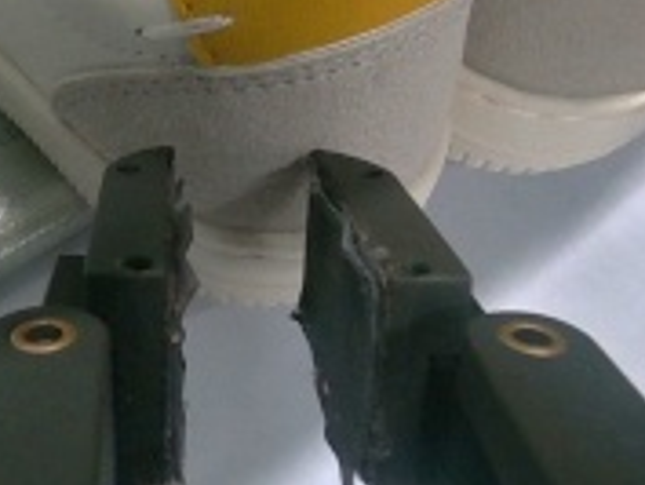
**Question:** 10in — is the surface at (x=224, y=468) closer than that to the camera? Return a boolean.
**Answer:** true

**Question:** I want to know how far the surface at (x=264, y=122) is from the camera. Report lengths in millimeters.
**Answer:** about 99mm

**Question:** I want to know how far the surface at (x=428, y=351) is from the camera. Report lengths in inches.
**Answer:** about 2.9in

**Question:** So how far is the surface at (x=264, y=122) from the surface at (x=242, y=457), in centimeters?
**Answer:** about 7.8cm

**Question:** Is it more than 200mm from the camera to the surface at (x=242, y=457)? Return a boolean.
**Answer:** false

